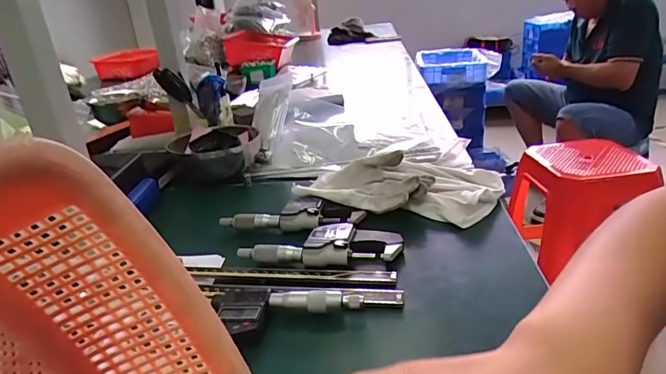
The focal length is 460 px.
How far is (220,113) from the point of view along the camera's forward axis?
741 millimetres

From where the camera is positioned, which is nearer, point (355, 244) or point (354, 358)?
point (354, 358)

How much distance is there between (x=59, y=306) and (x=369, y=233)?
0.941 ft

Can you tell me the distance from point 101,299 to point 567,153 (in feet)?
4.628

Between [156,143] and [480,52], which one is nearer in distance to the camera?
[156,143]

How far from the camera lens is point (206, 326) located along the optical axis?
24.9cm

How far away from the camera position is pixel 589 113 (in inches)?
64.44

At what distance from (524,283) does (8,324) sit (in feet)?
1.173

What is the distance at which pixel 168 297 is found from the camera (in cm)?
23.6

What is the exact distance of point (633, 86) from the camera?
1.669m

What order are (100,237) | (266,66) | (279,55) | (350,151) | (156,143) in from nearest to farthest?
(100,237) → (350,151) → (156,143) → (266,66) → (279,55)

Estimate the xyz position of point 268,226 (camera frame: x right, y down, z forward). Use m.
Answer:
(-0.071, 0.044, 0.507)

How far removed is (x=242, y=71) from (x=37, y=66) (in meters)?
1.092

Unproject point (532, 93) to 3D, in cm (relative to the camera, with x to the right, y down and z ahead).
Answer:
(95.1, -44.7, 213.0)

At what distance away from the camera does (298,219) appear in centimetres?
49.5

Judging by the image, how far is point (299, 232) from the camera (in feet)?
1.642

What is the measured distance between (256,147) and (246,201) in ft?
0.278

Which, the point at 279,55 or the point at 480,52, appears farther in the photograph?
the point at 480,52

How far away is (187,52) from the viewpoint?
1882mm

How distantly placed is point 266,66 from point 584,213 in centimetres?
103.1

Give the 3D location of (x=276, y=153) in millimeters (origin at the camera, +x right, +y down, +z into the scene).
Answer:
(-83, -50, 682)

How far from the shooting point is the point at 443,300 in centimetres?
38.4

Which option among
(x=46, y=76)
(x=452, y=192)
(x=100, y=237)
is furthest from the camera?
(x=452, y=192)
